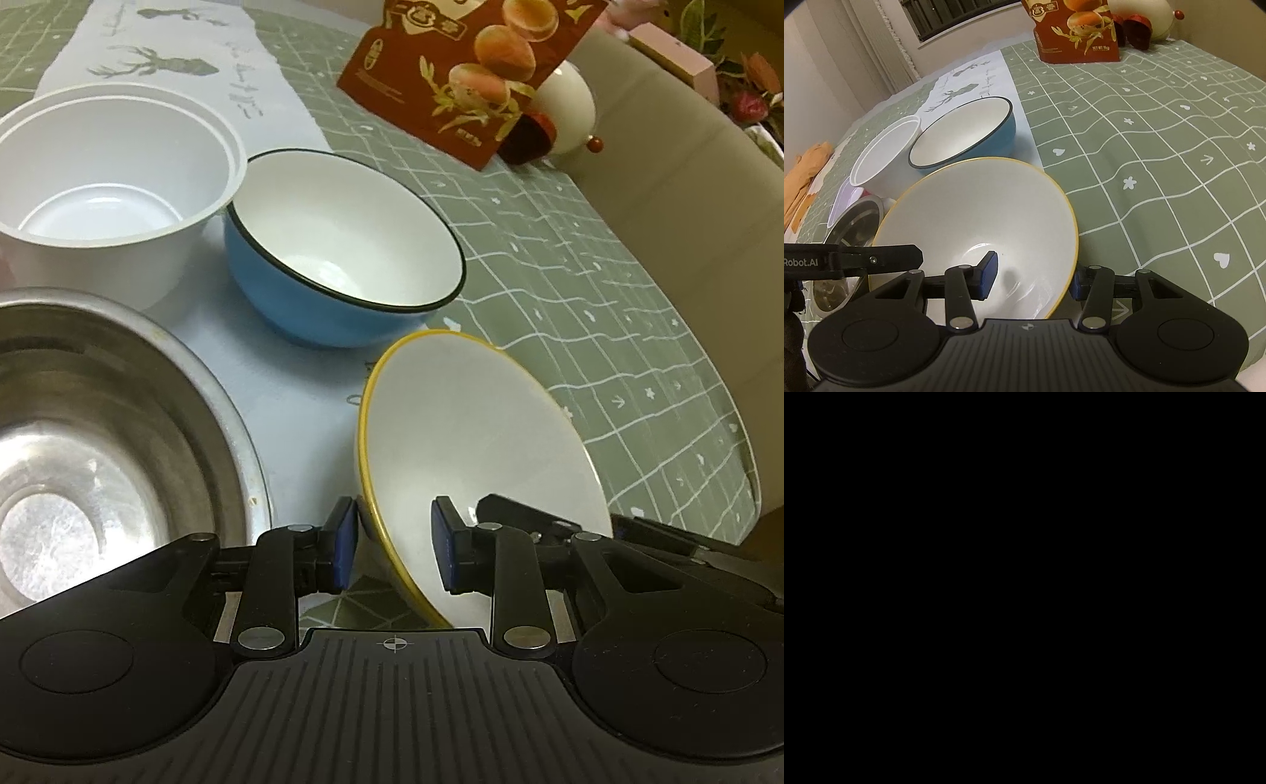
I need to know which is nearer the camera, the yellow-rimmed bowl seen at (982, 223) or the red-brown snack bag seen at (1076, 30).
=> yellow-rimmed bowl
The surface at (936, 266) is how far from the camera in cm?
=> 16.0
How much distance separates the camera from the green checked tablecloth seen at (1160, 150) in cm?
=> 20.6
